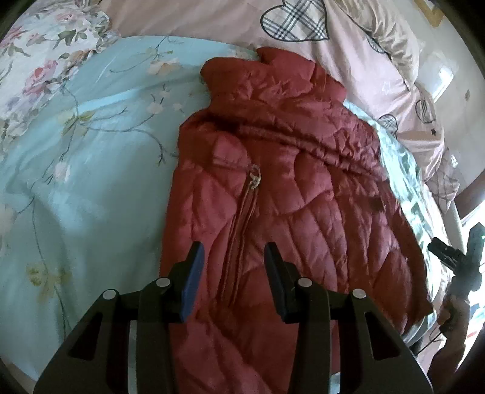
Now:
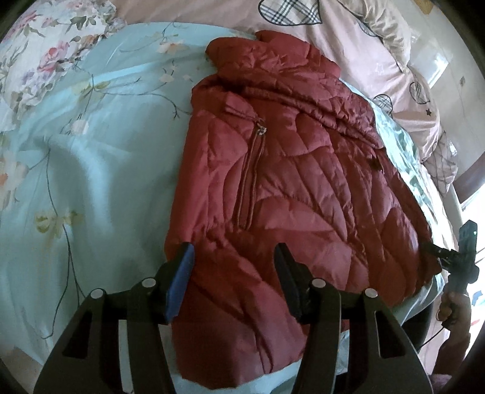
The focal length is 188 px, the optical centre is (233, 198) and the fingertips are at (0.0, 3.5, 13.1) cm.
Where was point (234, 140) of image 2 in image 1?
[222, 200]
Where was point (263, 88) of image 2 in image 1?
[260, 126]
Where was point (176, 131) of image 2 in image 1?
[161, 181]
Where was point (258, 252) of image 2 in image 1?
[241, 336]
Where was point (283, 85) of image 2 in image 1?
[283, 123]
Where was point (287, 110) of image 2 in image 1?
[285, 152]
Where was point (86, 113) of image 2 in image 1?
[68, 154]
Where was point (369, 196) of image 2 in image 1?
[367, 245]
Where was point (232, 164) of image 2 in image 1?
[218, 232]
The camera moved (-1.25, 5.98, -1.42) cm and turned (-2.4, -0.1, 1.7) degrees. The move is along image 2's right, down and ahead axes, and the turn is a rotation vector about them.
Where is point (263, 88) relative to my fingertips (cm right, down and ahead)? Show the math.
In image 1: (260, 126)
Lens distortion: too large to triangulate
Depth ≈ 24.7 cm
Right of the camera ≈ 4.6 cm
Down from the camera ≈ -16.7 cm
Offset = (right, down, depth) - fingertips = (4.6, -16.7, 24.7) - (0.0, 3.5, 13.1) = (4.6, -20.2, 11.6) cm
Between the fingers? no
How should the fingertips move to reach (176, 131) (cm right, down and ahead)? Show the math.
In image 1: (161, 181)
Lens distortion: too large to triangulate
Depth ≈ 22.1 cm
Right of the camera ≈ -7.3 cm
Down from the camera ≈ -8.6 cm
Offset = (right, down, depth) - fingertips = (-7.3, -8.6, 22.1) - (0.0, 3.5, 13.1) = (-7.3, -12.1, 9.0) cm
Between the fingers? no
